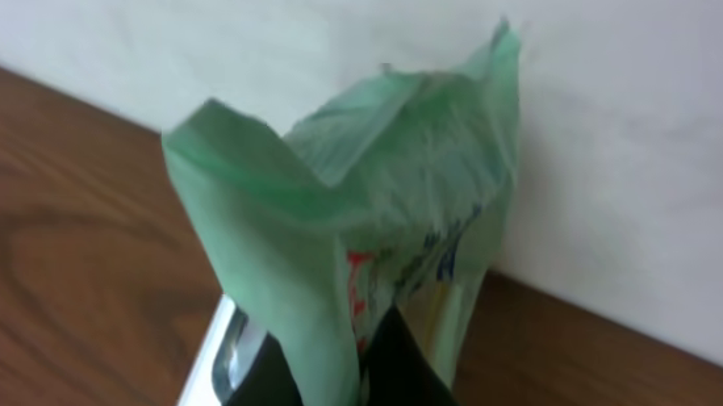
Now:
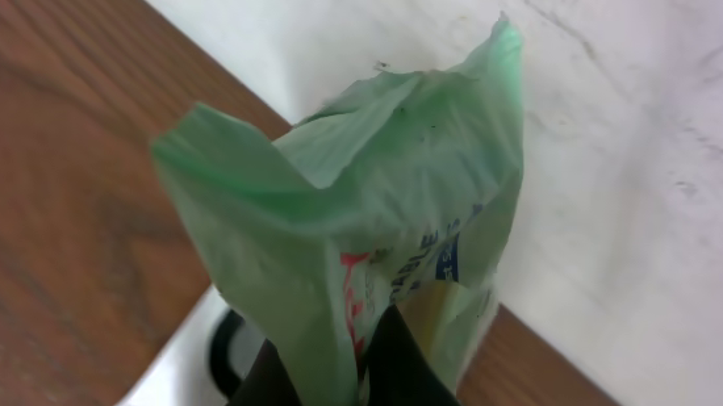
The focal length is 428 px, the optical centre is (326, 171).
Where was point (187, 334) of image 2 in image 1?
[196, 374]
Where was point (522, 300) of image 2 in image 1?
[534, 281]
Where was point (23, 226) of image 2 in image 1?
[93, 328]
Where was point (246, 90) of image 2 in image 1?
hidden
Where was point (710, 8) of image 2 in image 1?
[495, 15]
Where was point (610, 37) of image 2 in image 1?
[448, 55]
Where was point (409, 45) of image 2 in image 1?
[325, 105]
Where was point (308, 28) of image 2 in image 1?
[256, 116]
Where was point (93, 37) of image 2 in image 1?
[117, 173]
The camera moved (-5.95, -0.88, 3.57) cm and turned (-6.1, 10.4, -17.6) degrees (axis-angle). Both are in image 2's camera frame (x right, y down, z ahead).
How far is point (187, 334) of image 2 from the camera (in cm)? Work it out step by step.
In image 1: (196, 374)
Lens distortion: small
Corrected for the turn = (196, 374) rotated by (6.1, -10.4, 17.6) degrees = (61, 274)
Disparity in x = 61 − 187 = -126 px
Pixels from centre = 61 − 326 = -265 px
Depth = (focal length × move right − pixels from centre × move ahead) / disparity = (428 × (-5.95) − (-265) × 3.57) / (-126) = (-2546.6 − (-946.05)) / (-126) = -1600.55 / (-126) = 12.7 cm
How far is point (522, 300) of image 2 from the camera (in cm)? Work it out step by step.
In image 1: (534, 281)
Lens distortion: small
Corrected for the turn = (534, 281) rotated by (6.1, -10.4, 17.6) degrees = (410, 270)
Disparity in x = 410 − 522 = -112 px
Pixels from centre = 410 − 326 = 84 px
Depth = (focal length × move right − pixels from centre × move ahead) / disparity = (428 × (-5.95) − 84 × 3.57) / (-112) = (-2546.6 − 299.88) / (-112) = -2846.48 / (-112) = 25.4 cm
